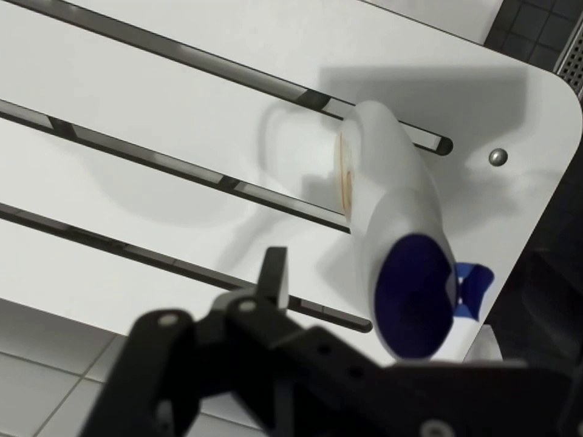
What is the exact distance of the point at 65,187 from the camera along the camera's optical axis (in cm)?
38.9

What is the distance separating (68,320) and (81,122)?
23.3cm

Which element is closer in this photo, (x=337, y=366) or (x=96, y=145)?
(x=337, y=366)

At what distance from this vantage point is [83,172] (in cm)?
38.3

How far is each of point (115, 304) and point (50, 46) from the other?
22.2 centimetres

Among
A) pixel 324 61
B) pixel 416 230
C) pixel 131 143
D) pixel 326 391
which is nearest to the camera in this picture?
pixel 326 391

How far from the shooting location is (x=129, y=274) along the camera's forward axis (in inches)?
16.23

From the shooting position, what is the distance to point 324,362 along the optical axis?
8.7 cm

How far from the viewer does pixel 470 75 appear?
0.325m

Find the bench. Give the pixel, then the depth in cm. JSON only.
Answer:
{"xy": [59, 273], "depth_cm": 41.8}

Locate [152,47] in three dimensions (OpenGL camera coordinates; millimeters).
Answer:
(-105, 130, -348)

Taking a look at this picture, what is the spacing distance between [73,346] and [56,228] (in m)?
0.128

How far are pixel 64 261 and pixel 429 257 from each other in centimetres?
36.6

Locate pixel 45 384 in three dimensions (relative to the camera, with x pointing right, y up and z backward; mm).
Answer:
(-215, -147, -412)

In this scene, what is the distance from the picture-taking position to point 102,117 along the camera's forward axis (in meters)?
0.365

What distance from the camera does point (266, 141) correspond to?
14.09 inches

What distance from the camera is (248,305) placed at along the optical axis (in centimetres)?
11.6

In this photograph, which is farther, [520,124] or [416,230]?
[520,124]
